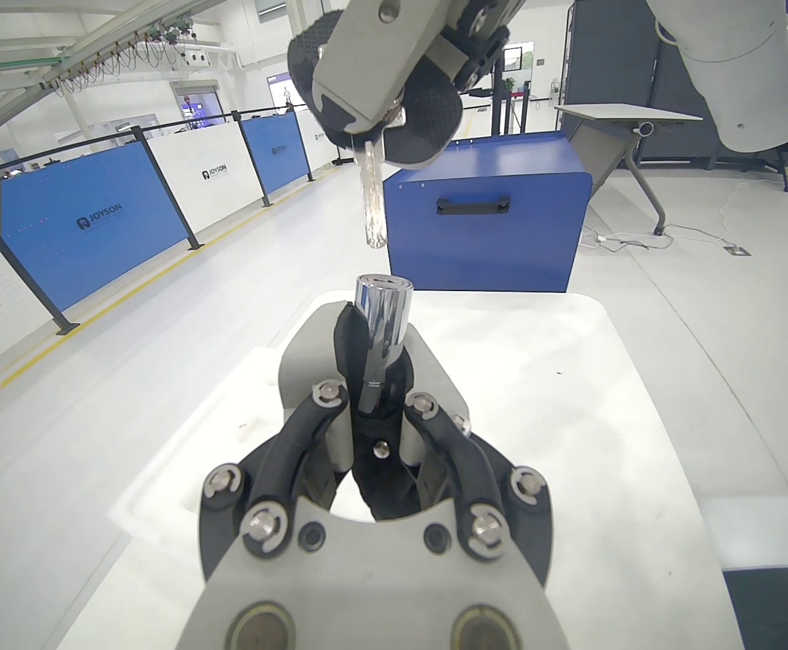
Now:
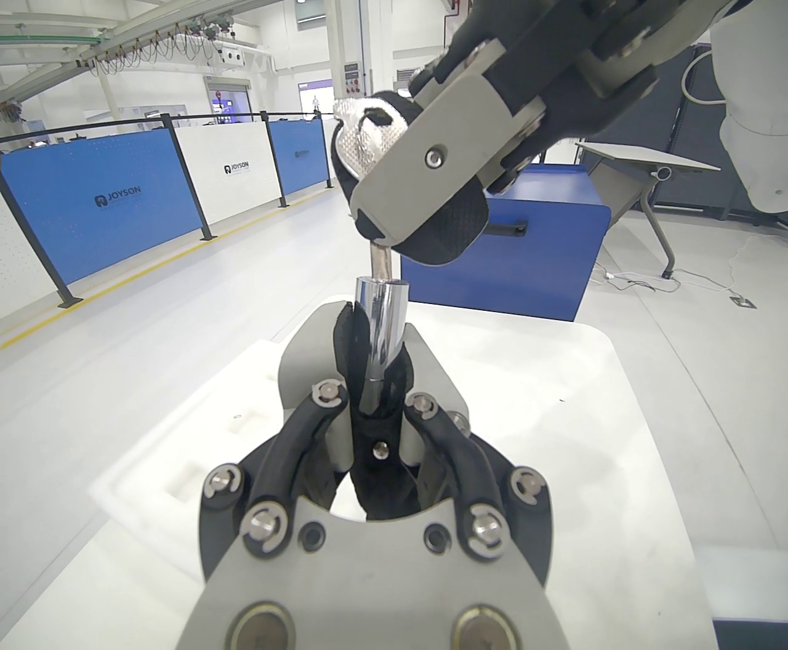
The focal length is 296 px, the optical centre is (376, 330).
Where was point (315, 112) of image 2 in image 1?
[287, 105]
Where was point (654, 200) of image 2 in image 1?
[639, 157]
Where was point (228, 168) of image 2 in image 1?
[206, 174]
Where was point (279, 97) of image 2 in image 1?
[249, 94]
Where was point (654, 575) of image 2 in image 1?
[662, 535]
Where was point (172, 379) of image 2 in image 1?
[178, 392]
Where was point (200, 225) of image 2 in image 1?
[186, 235]
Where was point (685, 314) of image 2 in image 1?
[680, 269]
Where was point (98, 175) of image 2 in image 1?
[77, 197]
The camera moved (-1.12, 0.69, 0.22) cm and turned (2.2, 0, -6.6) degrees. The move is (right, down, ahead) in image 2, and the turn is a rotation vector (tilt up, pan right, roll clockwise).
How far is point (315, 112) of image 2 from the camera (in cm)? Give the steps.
In image 1: (287, 105)
Lens distortion: too large to triangulate
Depth ≈ 471.4 cm
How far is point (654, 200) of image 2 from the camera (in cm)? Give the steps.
In image 1: (639, 157)
Lens distortion: too large to triangulate
Depth ≈ 337.4 cm
